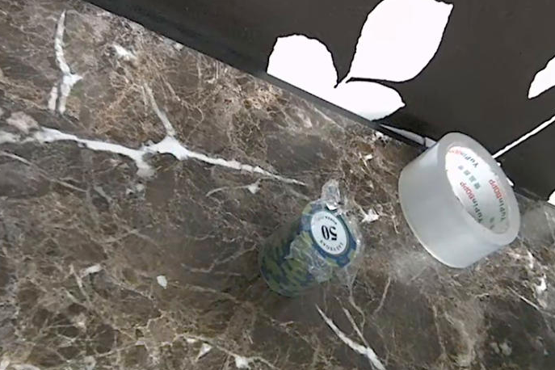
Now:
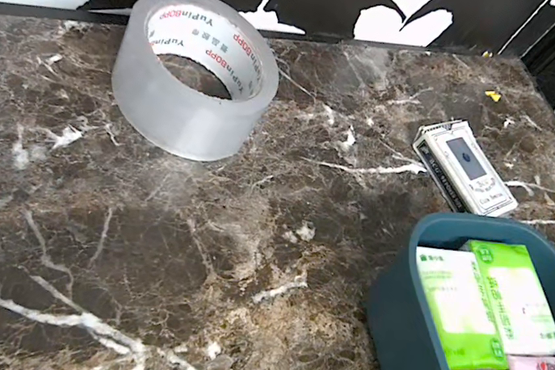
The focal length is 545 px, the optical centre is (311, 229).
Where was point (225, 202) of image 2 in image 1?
[457, 302]
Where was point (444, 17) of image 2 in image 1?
out of view
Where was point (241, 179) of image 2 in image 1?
[468, 288]
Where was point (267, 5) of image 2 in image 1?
[497, 158]
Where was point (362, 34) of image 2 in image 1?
out of view
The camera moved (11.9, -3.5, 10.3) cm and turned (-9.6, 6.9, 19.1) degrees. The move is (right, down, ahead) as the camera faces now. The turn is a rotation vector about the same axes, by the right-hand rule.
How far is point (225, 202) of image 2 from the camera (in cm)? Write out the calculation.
Match in image 1: (457, 302)
Lens distortion: small
Corrected for the turn = (457, 302) rotated by (9.6, -6.9, -19.1) degrees = (390, 171)
Shift in x = 390 - 225 = 165 px
Pixels from centre = 390 - 311 = 79 px
Depth = (focal length * move right - pixels from centre * move ahead) / shift = (545 * 11.9 - 79 * 10.3) / 165 = (6485.5 - 813.7) / 165 = 5671.8 / 165 = 34.4 cm
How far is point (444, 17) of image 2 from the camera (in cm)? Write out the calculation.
Match in image 1: out of view, so can't triangulate
Estimated depth ≈ 61.0 cm
